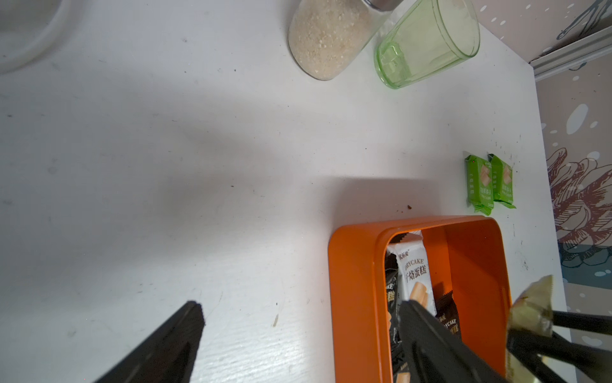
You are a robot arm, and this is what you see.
Query: Printing this photo line by line beginning at the top, would the green packet seen at (x=502, y=170) start printing earlier than the white packet seen at (x=415, y=289)?
1: no
2: yes
Result: 2
Query: Rejecting the object shown lower in the frame, which of the translucent green cup or the white packet seen at (x=415, y=289) would be chosen?
1: the translucent green cup
2: the white packet
Result: 1
Query: If you pull the green packet seen at (x=502, y=170) toward the centre of the photo, on which side of it are you, right or left?
1: left
2: right
Result: 1
Query: If the centre marker had to be moved to sit on the green packet seen at (x=502, y=170), should the marker go right or left?
1: right
2: left
Result: 1
Query: If they were exactly equal in size, which would fill more of the frame: the translucent green cup or the green packet seen at (x=502, y=170)?
1: the translucent green cup
2: the green packet
Result: 1
Query: Of the translucent green cup and the green packet seen at (x=502, y=170), is the translucent green cup the one that isn't nearer the camera?
1: no
2: yes
Result: 1
